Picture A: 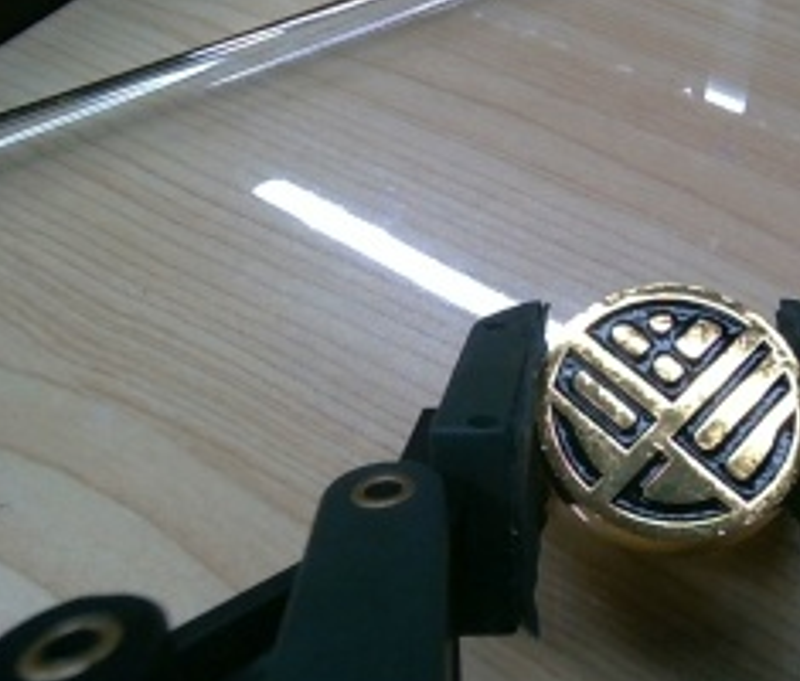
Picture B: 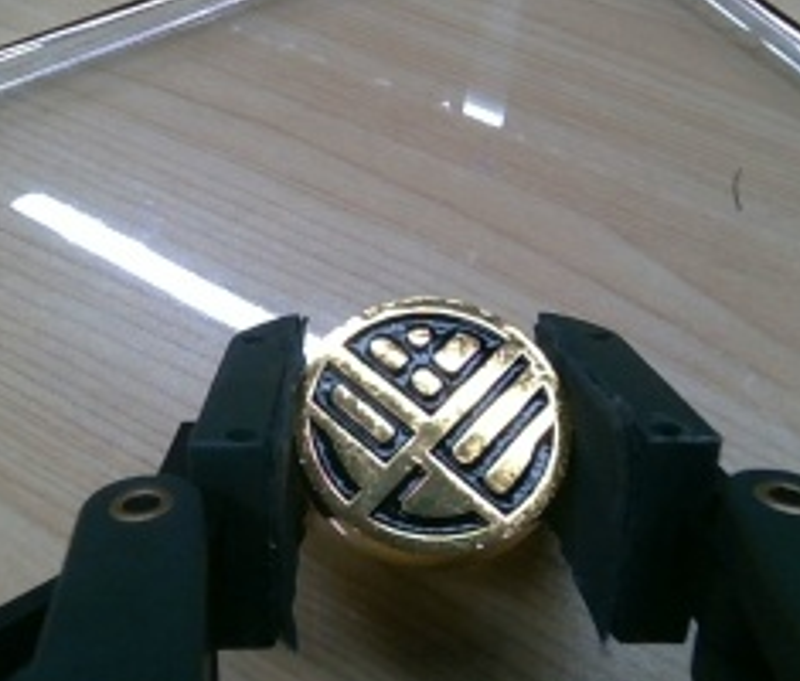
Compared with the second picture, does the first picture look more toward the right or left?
Left.

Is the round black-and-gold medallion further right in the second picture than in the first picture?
No.

